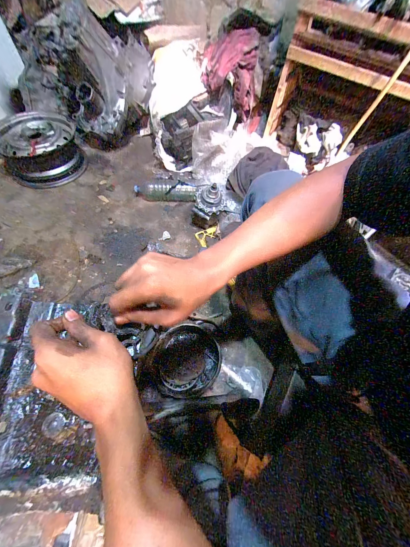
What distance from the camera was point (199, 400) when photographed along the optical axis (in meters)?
0.539

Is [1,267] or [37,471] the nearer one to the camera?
[37,471]

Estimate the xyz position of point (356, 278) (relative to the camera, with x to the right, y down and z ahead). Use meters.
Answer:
(0.265, 0.012, 0.392)

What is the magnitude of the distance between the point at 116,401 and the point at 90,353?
0.051 metres

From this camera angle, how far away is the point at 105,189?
3.319ft

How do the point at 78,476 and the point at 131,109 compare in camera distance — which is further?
the point at 131,109

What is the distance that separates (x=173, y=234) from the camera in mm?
914

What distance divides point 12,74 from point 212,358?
1544mm

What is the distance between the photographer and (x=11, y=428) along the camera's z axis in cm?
21.8

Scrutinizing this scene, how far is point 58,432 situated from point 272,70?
4.555ft

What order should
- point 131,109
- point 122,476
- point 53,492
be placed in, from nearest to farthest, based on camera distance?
point 122,476 → point 53,492 → point 131,109

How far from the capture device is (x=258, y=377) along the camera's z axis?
0.622 metres

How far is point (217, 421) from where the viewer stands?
504mm

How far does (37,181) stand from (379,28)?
1.360 m

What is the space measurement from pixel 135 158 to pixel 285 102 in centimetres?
72.6

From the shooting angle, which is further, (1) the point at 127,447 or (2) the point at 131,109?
(2) the point at 131,109

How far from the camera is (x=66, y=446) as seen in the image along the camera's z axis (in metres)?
0.221

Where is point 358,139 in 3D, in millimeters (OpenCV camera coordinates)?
(612, -530, 939)

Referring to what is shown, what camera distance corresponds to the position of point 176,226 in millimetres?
942

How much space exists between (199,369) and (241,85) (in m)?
1.124

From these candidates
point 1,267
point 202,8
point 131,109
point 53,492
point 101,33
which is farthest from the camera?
point 202,8

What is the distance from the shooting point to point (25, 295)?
71.0 cm

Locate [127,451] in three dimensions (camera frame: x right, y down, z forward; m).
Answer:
(-0.060, 0.137, 0.154)
